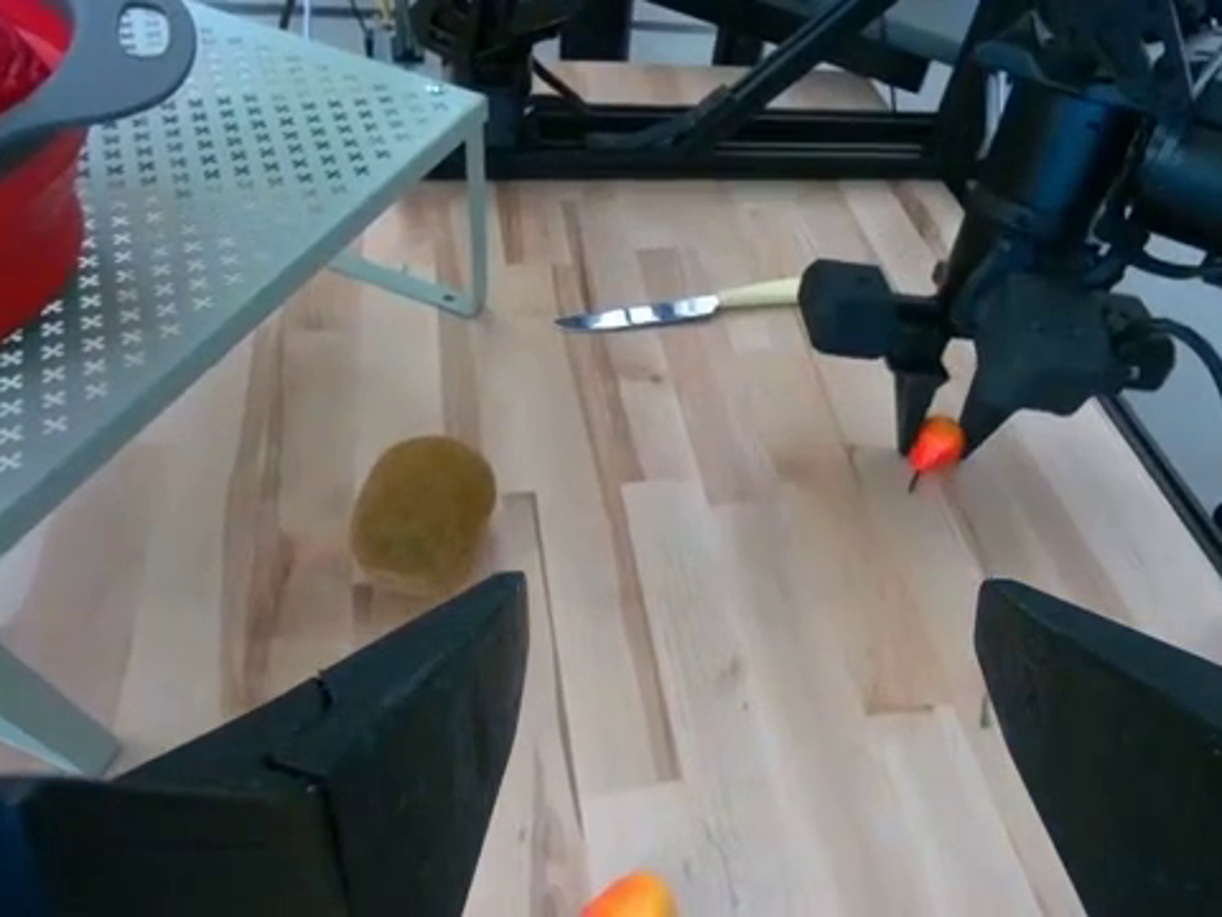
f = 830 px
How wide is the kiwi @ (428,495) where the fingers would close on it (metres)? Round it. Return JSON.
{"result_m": 0.06}
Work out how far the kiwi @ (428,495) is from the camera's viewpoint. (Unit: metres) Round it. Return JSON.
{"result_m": 0.36}
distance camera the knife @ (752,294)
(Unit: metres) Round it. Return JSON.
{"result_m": 0.53}
